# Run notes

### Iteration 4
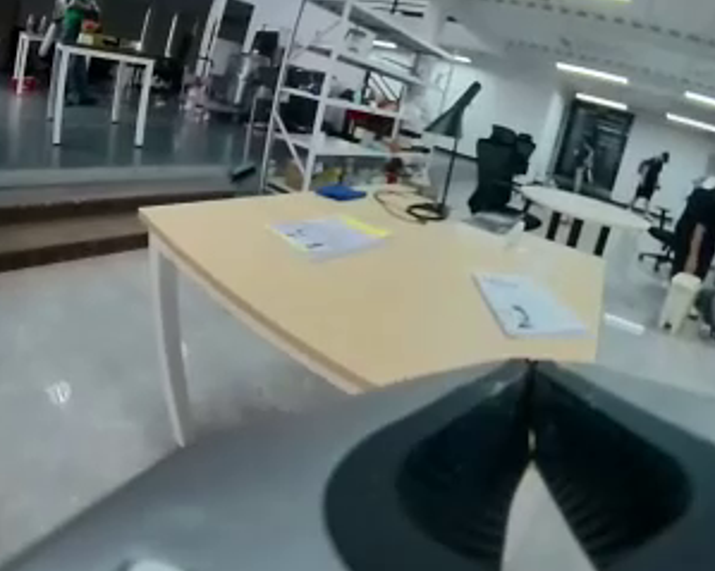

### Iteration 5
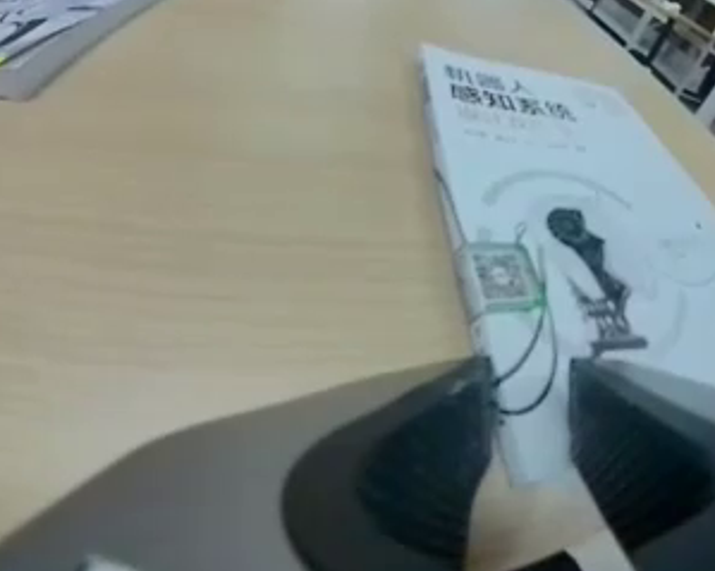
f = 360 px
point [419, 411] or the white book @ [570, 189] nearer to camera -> Point [419, 411].
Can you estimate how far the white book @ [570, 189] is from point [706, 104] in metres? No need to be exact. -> About 1.3 m.
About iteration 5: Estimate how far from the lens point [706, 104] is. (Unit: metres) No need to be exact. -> About 0.7 m.
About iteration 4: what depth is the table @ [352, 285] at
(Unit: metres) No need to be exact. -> About 0.7 m.
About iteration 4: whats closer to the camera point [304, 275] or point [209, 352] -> Point [304, 275].
